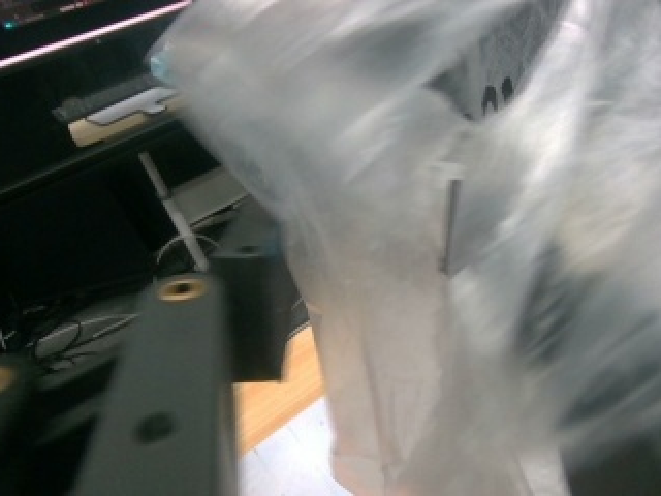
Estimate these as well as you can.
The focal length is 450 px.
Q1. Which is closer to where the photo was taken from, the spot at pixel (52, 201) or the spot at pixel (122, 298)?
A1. For the spot at pixel (52, 201) versus the spot at pixel (122, 298), closer to the camera is the spot at pixel (52, 201).

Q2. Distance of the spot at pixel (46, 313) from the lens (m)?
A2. In this image, the depth of the spot at pixel (46, 313) is roughly 1.74 metres.

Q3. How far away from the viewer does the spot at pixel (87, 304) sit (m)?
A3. From where the picture was taken, the spot at pixel (87, 304) is about 1.76 metres away.

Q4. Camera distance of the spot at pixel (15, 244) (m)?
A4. The spot at pixel (15, 244) has a depth from the camera of 1.57 metres.

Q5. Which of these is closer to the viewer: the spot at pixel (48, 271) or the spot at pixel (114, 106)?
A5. Between the spot at pixel (48, 271) and the spot at pixel (114, 106), the lens is nearest to the spot at pixel (114, 106).

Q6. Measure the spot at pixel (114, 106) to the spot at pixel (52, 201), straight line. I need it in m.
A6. From the spot at pixel (114, 106) to the spot at pixel (52, 201) it is 0.57 metres.

